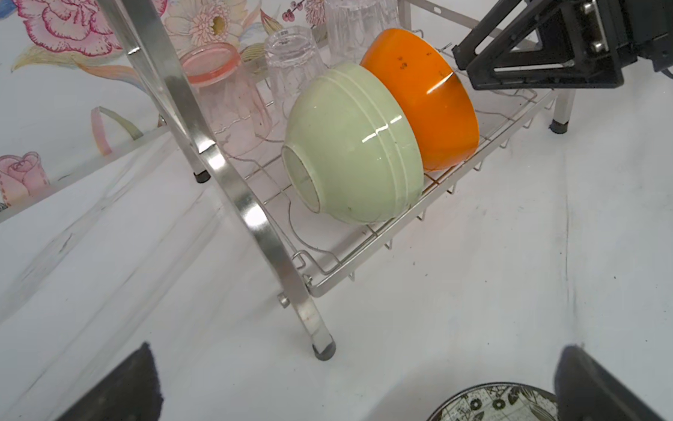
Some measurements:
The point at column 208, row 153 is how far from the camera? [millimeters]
Around 234 mm
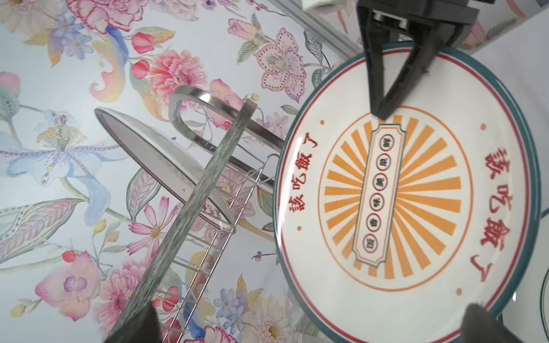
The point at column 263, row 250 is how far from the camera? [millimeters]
Around 682 mm
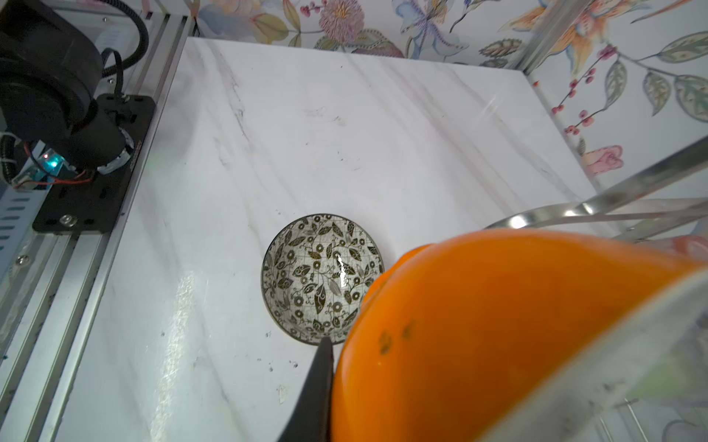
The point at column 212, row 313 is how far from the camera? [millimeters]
Around 258 mm
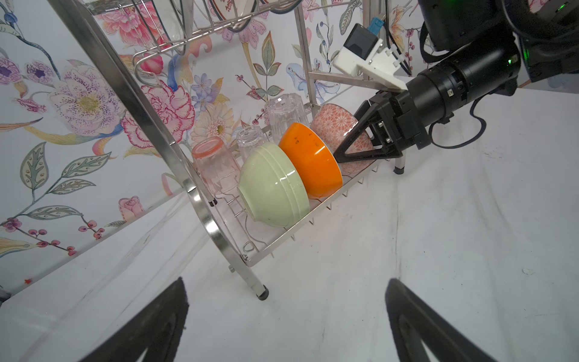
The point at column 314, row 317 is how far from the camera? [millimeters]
Around 249 mm
